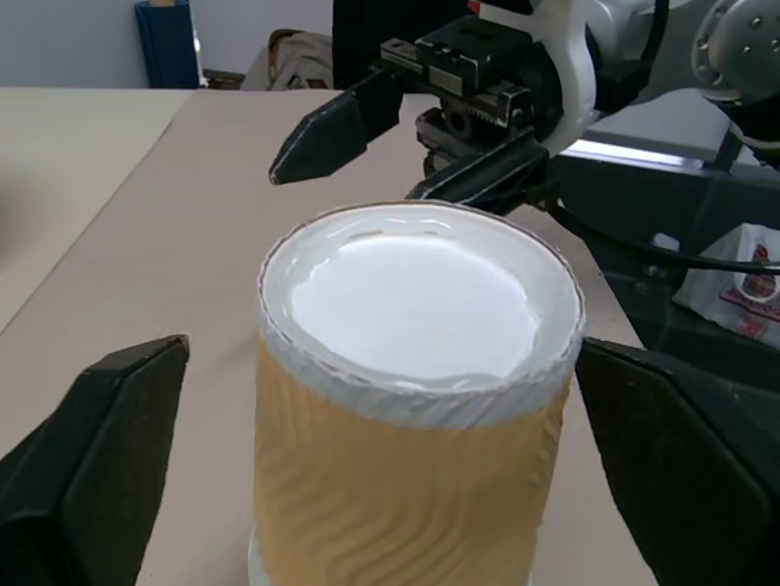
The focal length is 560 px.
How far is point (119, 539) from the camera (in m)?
0.070
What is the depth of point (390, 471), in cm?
9.7
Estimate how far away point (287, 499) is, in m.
0.114
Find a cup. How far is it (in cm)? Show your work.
Pixel: (420, 332)
Edges: (255, 421), (559, 431)
Size in pixels = sqrt((559 - 255)^2 + (431 - 421)^2) = 304 px
True size ≈ 5.9 cm
Distance from the camera = focal length * true size / size in pixels = 560 * 5.9 / 304 = 10.9 cm
